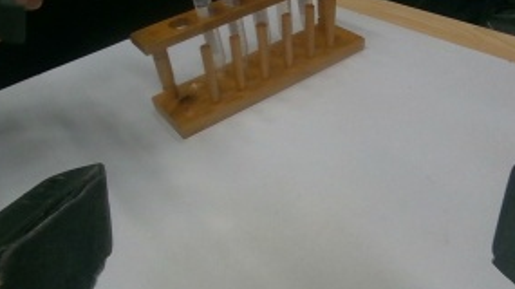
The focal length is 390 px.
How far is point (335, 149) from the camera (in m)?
0.341
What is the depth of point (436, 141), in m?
0.334
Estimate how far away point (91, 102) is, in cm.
43.4
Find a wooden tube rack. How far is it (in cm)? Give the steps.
Position in the image: (196, 102)
Edges: (162, 83), (335, 19)
Span in pixels = √((335 - 162)² + (83 - 19)²) = 184 px
Real span ≈ 20.0 cm
Depth = focal length × real span / span in pixels = 390 × 20.0 / 184 = 42.4 cm
